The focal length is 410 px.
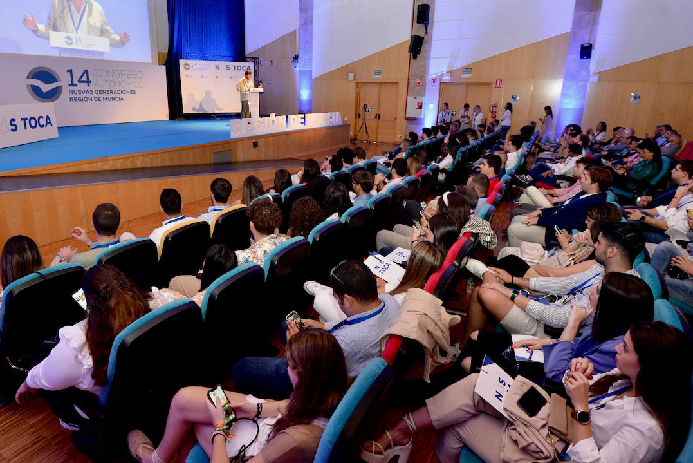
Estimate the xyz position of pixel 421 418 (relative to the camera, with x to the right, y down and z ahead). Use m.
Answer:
(0.30, 0.77, 1.79)

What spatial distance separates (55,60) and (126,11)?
234 cm

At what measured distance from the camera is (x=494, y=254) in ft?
14.4

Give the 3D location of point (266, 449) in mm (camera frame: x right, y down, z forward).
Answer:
(-248, 657, 1268)

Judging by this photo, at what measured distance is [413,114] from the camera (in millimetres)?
13259

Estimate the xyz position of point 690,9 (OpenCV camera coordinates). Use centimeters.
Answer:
(762, -497, 961)

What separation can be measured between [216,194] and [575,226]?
3.17 m

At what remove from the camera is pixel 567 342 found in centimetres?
196

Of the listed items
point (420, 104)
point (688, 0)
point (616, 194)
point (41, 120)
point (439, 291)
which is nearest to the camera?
point (439, 291)

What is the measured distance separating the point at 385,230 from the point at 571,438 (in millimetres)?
2510

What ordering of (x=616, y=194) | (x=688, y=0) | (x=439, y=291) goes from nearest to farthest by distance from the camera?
(x=439, y=291), (x=616, y=194), (x=688, y=0)

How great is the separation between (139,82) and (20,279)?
10.3m

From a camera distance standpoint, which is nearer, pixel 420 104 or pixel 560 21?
pixel 560 21

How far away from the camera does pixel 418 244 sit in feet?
7.43

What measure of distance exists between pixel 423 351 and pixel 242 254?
129 centimetres

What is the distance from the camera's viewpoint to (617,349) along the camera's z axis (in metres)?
1.46

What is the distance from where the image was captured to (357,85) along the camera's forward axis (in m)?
13.9

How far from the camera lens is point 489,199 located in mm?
3810

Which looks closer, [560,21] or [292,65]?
[560,21]

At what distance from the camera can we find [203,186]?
6387mm

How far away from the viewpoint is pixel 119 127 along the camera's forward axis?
9.20m

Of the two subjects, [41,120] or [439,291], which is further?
[41,120]

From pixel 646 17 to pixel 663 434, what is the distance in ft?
39.3
